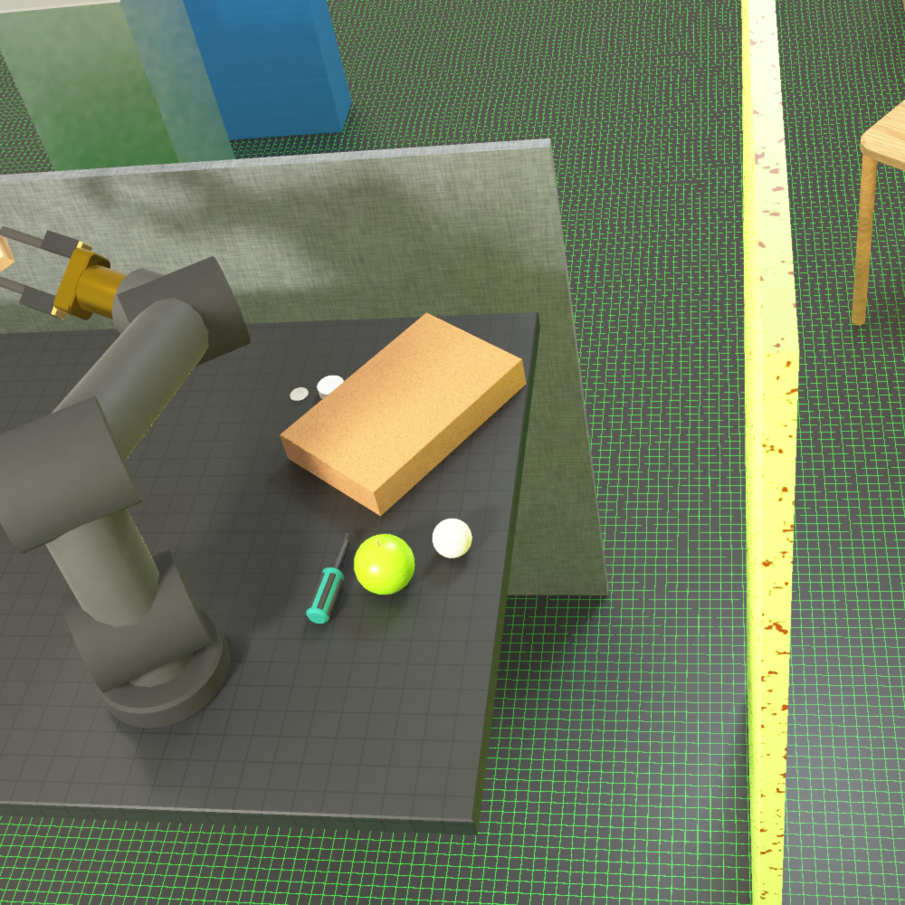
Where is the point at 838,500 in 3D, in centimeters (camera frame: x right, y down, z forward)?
(74.0, 9.1, 256.1)

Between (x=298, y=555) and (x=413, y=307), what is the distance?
0.634 meters

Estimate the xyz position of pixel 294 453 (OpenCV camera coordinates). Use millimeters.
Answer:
(-187, 2, 1586)

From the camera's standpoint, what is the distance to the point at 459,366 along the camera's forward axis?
5.289 ft

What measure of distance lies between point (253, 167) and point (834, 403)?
139.8 centimetres

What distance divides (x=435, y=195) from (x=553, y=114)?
6.133ft

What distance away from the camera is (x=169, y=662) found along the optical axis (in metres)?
1.354

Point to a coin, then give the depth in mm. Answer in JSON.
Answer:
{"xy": [299, 394], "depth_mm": 1685}

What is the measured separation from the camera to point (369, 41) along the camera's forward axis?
406.7 centimetres

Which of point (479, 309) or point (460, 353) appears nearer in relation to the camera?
point (460, 353)

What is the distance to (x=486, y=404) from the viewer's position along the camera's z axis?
1.587 m

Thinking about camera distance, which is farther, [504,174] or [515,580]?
[515,580]

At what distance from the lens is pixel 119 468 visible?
3.880ft

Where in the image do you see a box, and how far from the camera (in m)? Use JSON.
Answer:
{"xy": [404, 412], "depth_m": 1.573}

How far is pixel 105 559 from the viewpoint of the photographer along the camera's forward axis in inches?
48.99

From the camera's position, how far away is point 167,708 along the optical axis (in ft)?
4.426

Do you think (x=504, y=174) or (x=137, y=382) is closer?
(x=137, y=382)

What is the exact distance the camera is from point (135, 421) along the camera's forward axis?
128.7 centimetres

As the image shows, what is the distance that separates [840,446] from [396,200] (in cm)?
119.4
